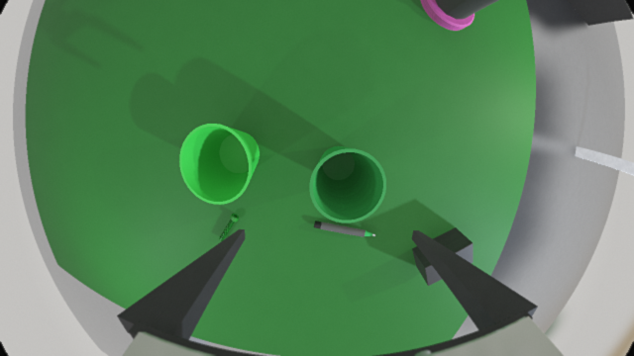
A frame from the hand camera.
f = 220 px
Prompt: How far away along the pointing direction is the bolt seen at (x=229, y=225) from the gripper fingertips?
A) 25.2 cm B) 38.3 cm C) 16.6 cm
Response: C

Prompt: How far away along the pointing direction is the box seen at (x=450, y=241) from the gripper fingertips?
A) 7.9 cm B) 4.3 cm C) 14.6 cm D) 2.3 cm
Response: C

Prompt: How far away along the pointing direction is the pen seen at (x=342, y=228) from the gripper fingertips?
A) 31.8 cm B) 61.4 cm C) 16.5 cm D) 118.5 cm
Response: C

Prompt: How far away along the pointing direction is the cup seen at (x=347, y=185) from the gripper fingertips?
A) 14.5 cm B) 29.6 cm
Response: A

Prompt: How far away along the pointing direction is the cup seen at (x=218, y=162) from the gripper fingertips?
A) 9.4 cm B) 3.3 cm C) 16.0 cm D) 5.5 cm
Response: C

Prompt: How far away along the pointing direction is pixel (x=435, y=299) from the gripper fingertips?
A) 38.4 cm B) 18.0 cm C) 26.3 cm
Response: B

